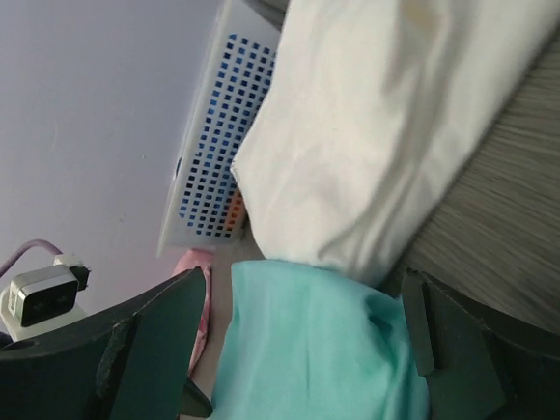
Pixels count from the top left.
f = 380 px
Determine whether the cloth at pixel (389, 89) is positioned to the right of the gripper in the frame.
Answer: Yes.
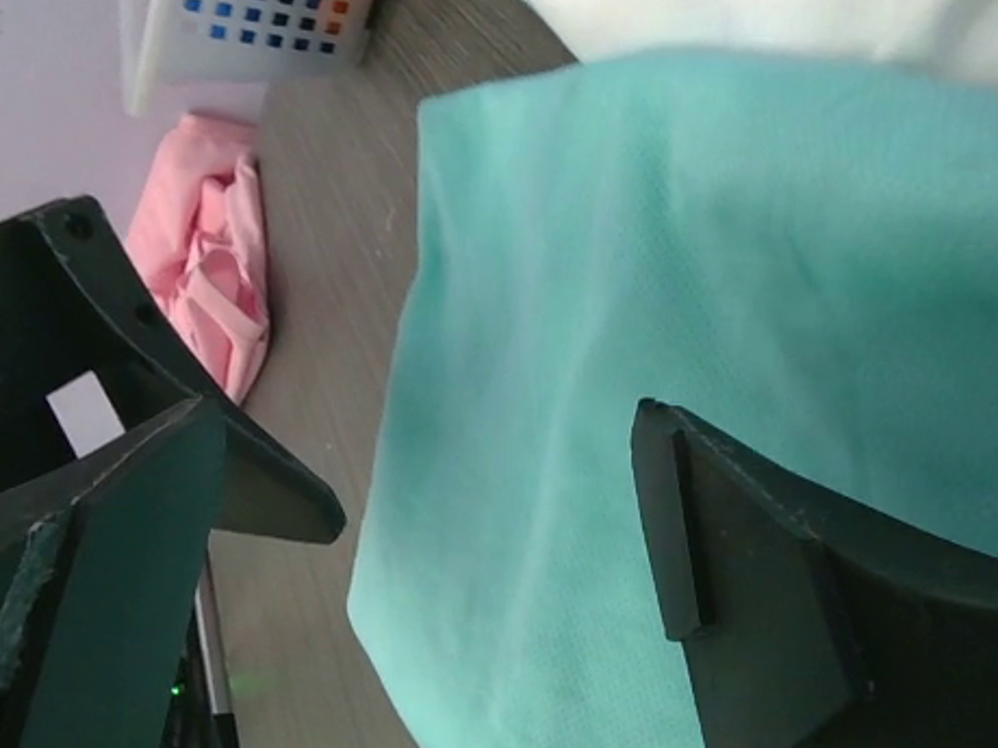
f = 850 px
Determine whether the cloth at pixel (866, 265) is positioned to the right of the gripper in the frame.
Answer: Yes.
